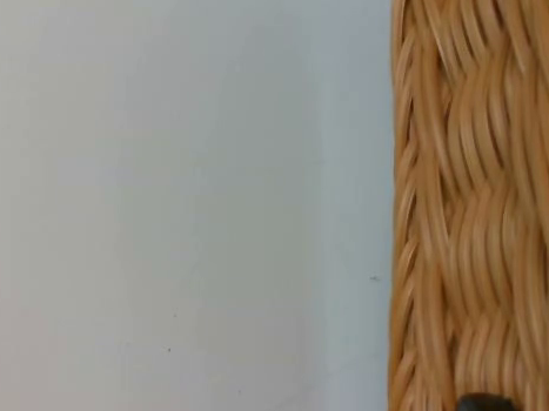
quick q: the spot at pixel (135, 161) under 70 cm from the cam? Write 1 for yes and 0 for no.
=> 1
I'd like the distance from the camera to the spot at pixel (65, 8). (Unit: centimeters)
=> 33.1 cm
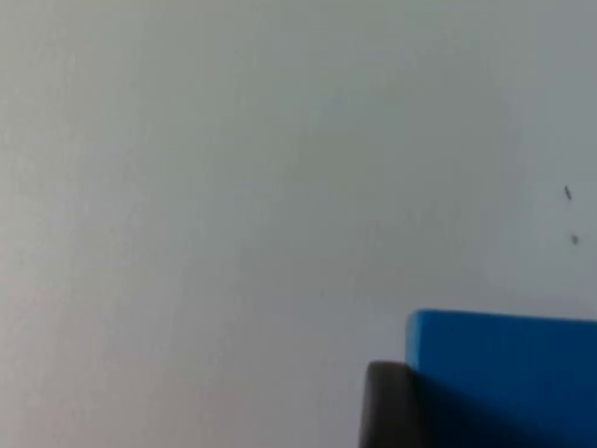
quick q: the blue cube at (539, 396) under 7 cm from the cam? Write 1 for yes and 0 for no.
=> 0
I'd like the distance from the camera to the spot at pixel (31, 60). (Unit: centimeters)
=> 19.1 cm
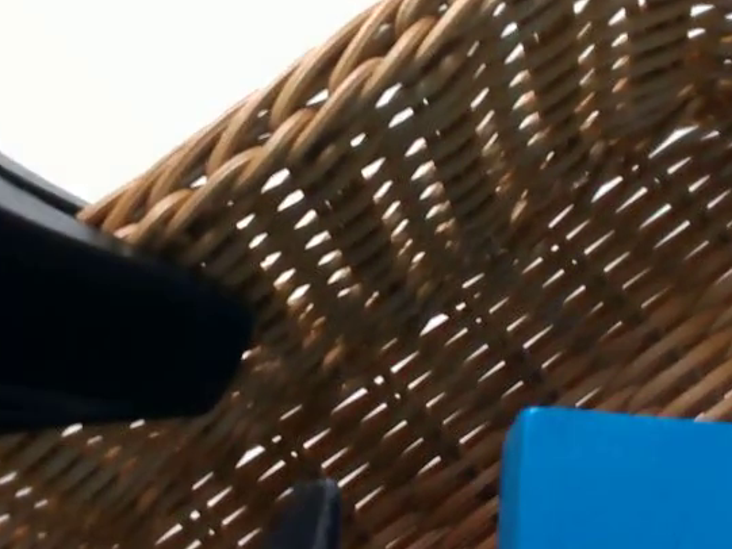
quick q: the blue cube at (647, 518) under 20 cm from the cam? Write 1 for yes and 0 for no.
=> 1
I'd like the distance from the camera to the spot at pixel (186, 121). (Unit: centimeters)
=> 42.1 cm
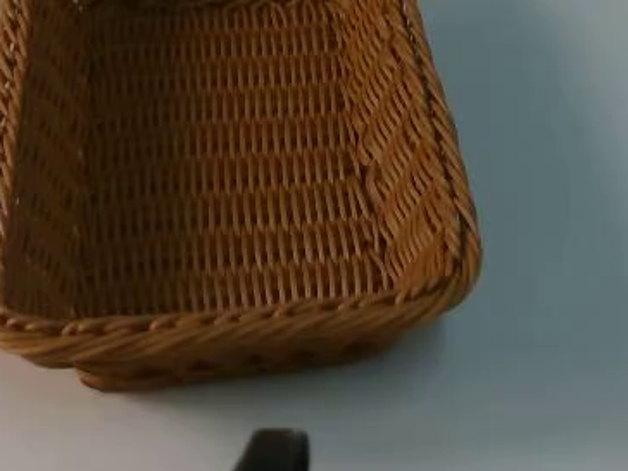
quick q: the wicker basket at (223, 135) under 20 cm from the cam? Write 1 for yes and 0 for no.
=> 0
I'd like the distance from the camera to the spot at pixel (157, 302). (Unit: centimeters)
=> 46.8 cm
